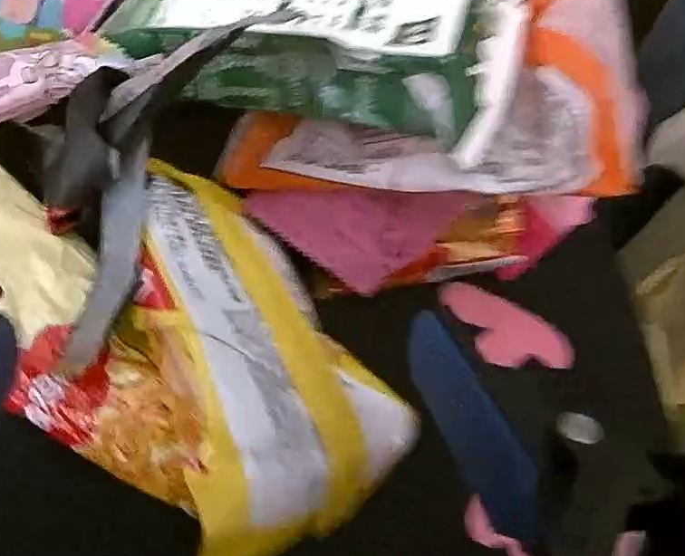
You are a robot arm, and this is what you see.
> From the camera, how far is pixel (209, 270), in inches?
Around 5.2 in.
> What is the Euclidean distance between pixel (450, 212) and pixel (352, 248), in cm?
My estimate is 4.0 cm.
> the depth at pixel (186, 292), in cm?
Looks like 12.3 cm.
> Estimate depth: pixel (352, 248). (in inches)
Depth: 7.4 in.
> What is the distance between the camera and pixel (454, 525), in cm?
The camera is 17.6 cm from pixel (454, 525).
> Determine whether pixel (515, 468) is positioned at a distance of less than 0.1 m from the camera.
yes
